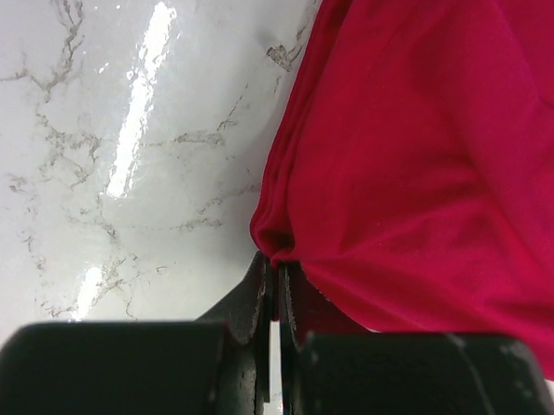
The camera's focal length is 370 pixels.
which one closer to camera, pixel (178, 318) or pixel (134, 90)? Pixel (134, 90).
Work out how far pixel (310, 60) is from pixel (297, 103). 1.4 cm.
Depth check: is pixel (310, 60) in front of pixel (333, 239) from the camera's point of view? Yes.
